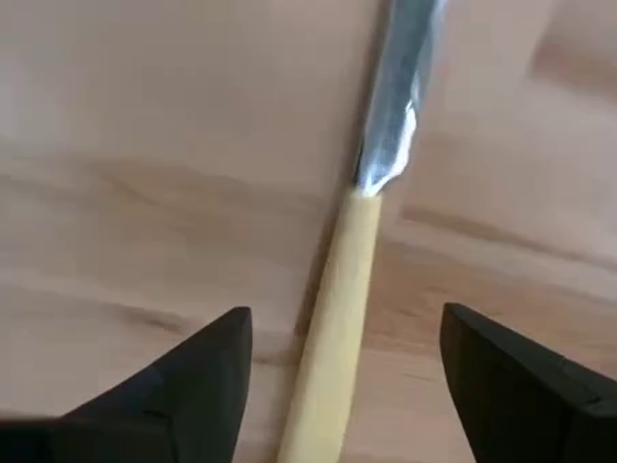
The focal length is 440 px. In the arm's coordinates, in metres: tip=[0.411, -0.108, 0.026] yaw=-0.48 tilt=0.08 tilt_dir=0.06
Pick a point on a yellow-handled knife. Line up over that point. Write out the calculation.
Yellow-handled knife: pixel (329, 342)
Going straight down, the gripper lands at: (332, 285)
Error right in the image ≈ -0.001 m
Error up in the image ≈ -0.018 m
Image right, in the arm's axes = (cos(yaw), sin(yaw)) = (cos(-0.48), sin(-0.48)) = (0.887, -0.462)
Image up, in the arm's axes = (-sin(yaw), cos(yaw)) = (0.462, 0.887)
Move = error right × image right + error up × image up = -0.001 × (0.887, -0.462) + (-0.018) × (0.462, 0.887) = (-0.009, -0.016) m
New position = tip + move = (0.411, -0.108) + (-0.009, -0.016) = (0.402, -0.124) m
Distance to move = √((-0.009)² + (-0.016)²) = 0.018 m
Lined up before moving (within 0.02 m)? 0.018 < 0.02, so yes
